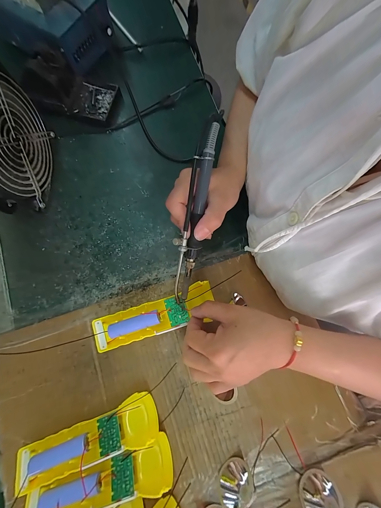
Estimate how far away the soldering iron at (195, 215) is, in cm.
23.1
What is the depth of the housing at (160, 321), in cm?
26.7
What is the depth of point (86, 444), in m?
0.226
